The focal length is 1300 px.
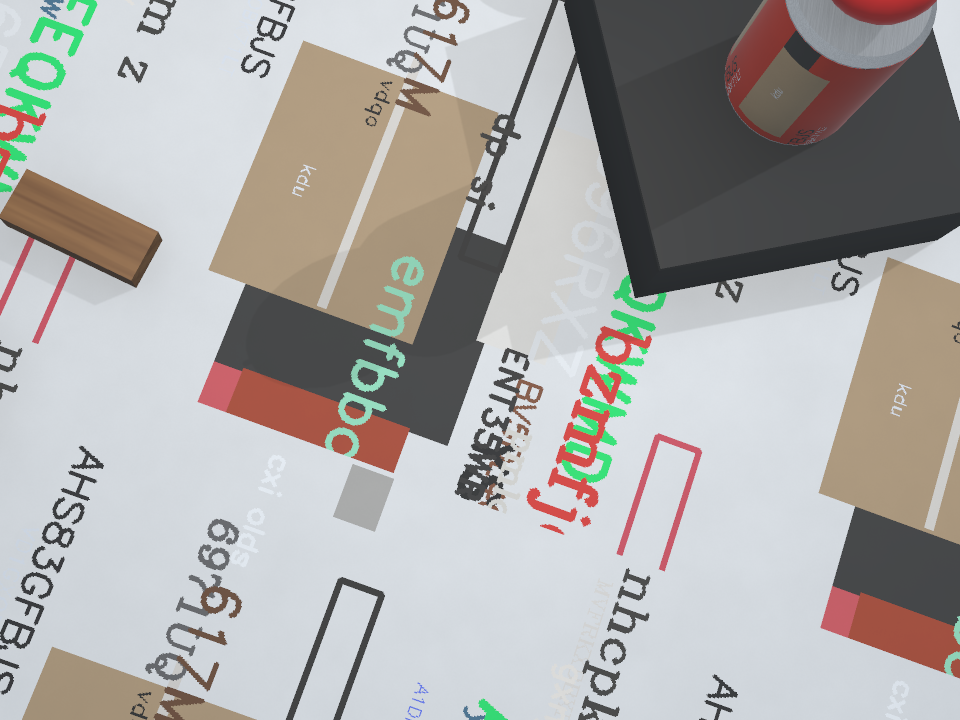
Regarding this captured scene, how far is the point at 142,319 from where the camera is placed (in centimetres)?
72.2

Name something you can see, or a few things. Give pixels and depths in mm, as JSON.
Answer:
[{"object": "can", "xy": [813, 66], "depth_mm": 619}]

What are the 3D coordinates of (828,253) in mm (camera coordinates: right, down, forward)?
(199, -61, 743)

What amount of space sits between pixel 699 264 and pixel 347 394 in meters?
0.206

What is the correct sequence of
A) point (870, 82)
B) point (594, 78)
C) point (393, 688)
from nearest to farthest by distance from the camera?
point (870, 82) < point (393, 688) < point (594, 78)

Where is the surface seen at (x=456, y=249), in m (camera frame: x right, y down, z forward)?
(-0.013, -0.063, 0.746)

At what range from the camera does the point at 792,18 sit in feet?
1.994

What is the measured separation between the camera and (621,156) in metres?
0.720

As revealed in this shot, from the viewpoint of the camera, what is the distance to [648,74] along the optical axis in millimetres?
711

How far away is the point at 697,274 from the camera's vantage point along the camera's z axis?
28.39 inches

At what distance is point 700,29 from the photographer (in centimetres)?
71.9

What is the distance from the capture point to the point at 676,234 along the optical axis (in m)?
0.694

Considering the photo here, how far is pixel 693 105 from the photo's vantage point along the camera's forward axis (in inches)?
27.94

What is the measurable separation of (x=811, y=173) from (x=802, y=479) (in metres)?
0.172

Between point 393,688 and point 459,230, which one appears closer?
point 393,688

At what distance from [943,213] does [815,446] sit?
0.147 metres

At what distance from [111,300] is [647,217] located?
0.978 ft

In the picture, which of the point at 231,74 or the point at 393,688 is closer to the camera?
the point at 393,688
